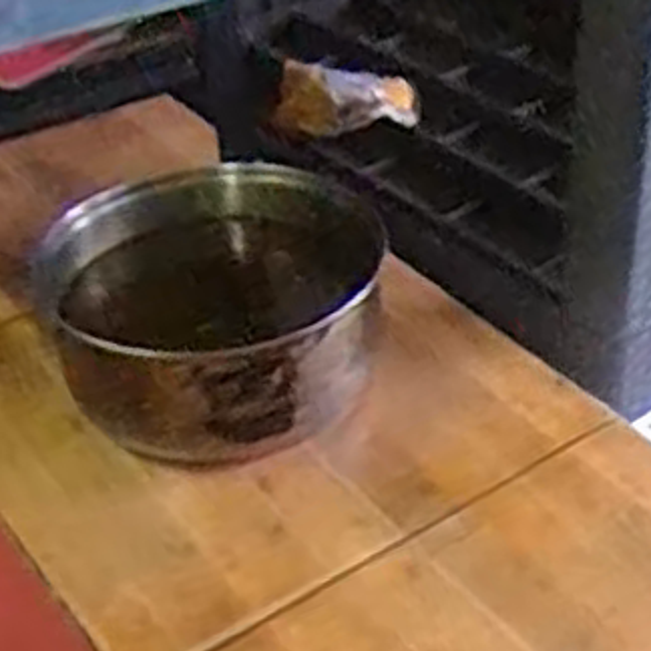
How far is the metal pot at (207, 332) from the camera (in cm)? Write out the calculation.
Opposite edges: (30, 295), (380, 295)
Real size ≈ 26.8 cm
Apparent size = 380 − 30 = 350 px
Focal length ≈ 1230 px
Depth = focal length × real size ÷ apparent size = 1230 × 26.8 ÷ 350 = 94.2 cm
